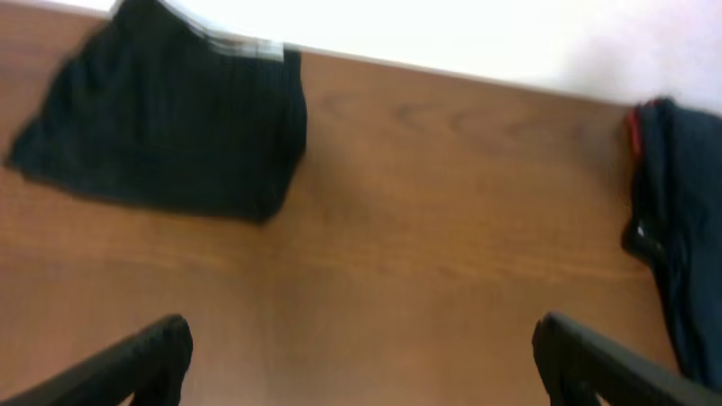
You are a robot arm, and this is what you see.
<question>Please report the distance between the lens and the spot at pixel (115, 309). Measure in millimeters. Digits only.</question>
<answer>369</answer>
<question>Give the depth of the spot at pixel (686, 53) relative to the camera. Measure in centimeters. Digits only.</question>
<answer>60.3</answer>
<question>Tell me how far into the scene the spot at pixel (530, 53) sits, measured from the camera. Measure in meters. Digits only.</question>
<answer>0.592</answer>
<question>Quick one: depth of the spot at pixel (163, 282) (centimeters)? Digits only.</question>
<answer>39.0</answer>
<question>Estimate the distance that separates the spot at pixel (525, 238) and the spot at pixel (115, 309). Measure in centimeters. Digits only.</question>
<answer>51.4</answer>
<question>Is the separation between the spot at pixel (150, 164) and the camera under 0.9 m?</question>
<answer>Yes</answer>
